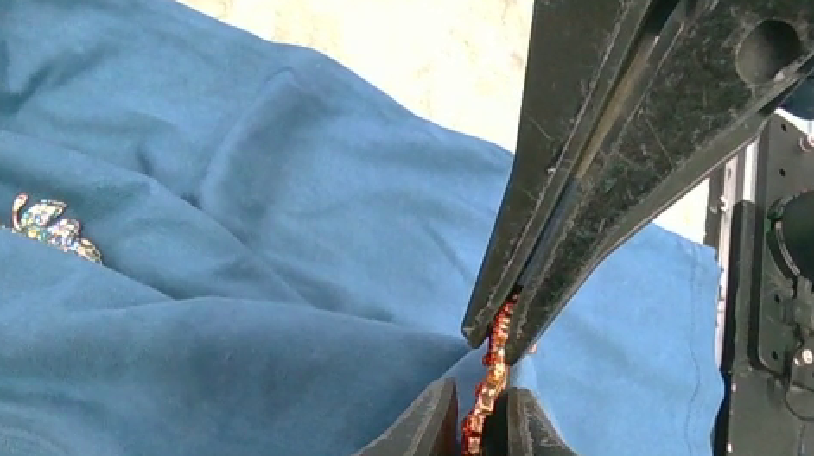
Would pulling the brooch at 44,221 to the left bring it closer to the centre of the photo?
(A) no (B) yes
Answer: A
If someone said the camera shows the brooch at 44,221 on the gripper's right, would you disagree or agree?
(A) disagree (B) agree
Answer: A
